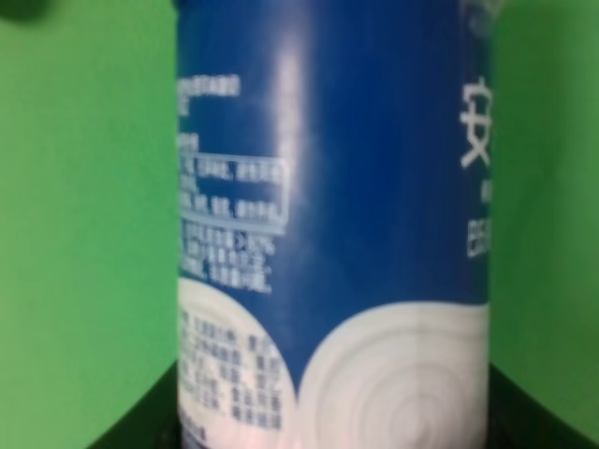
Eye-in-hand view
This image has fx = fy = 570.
> Let me know the depth of the surface at (x=521, y=44). (in millimeters) A rough figure will do.
Its depth is about 195 mm.
> distance from camera to the surface at (x=511, y=119), in millimeters? A rough figure will do.
200 mm.
> Can you estimate how far the surface at (x=550, y=59) is from the surface at (x=521, y=44), in millimeters? A rough figure will do.
Looks like 11 mm.
> does the camera sit more than 300 mm from the surface at (x=9, y=219)
True or false?
false
> What is the true 3D distance from the surface at (x=510, y=122) to the surface at (x=9, y=219), in millimeters? A rough figure will do.
I get 174 mm.
> Looking at this photo, what's the depth of the surface at (x=518, y=36), in millimeters? A rough figure will do.
About 195 mm.
> Depth estimate for the surface at (x=550, y=59), please. (in millimeters) A rough figure will do.
Roughly 197 mm from the viewpoint.
> What depth would a depth sensor at the camera report for the surface at (x=510, y=122), in millimeters? A rough figure will do.
About 200 mm from the camera.
